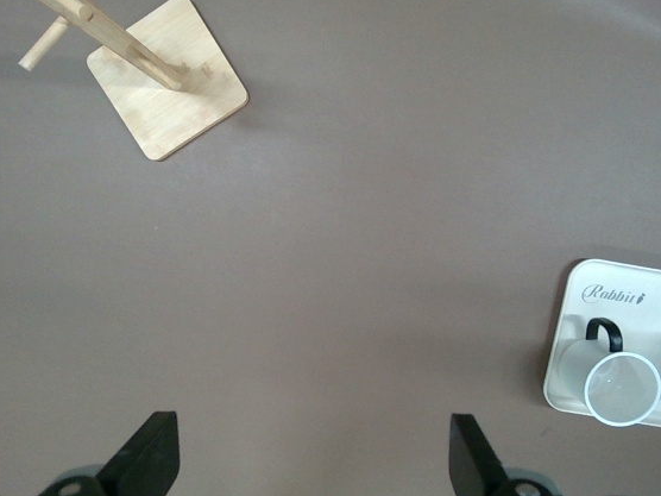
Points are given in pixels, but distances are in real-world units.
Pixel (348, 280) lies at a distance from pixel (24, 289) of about forty-six centimetres.
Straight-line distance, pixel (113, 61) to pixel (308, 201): thirty-two centimetres.
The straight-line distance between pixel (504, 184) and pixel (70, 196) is sixty centimetres.
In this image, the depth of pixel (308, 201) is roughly sixty-four centimetres.
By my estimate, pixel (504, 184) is sixty-two centimetres from the camera.
